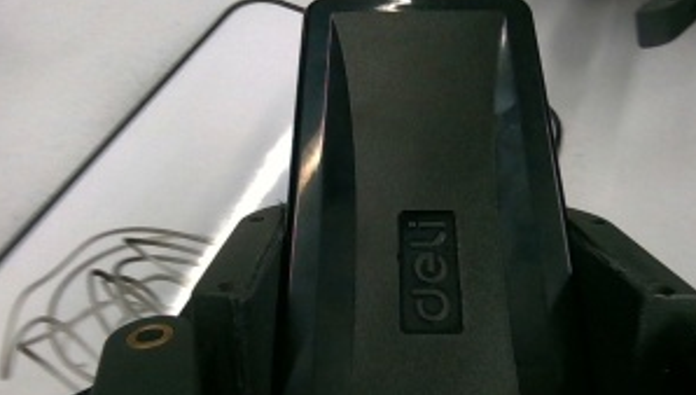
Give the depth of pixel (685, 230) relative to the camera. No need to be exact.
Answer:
20 cm
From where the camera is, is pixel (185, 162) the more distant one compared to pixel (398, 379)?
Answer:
Yes
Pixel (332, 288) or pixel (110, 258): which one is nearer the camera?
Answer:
Pixel (332, 288)
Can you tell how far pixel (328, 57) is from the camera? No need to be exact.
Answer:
9 cm
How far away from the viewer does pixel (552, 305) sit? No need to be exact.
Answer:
7 cm
